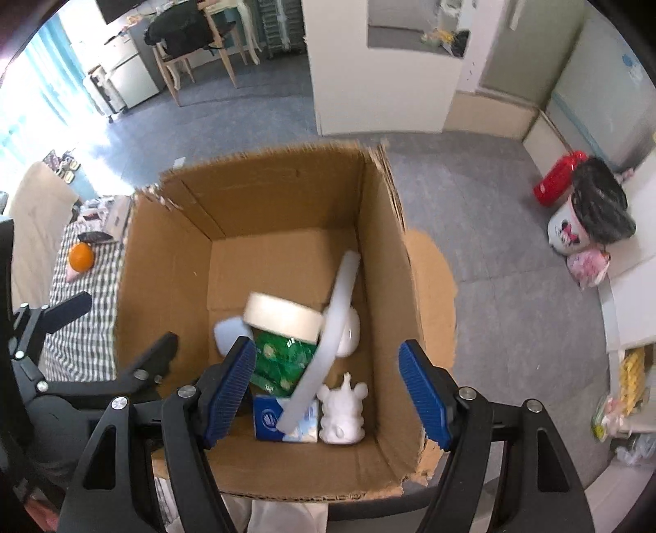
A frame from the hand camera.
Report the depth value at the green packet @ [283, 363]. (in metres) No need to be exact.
0.27 m
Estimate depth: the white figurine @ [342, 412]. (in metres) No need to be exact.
0.24 m
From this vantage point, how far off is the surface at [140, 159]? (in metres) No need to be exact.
1.14 m
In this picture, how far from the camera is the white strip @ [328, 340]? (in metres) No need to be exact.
0.27 m
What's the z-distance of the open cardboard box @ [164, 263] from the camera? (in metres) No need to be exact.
0.24 m
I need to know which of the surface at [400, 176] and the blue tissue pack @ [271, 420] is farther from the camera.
the surface at [400, 176]
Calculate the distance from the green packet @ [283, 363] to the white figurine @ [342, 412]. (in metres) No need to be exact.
0.09 m
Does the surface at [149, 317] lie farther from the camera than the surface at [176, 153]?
no
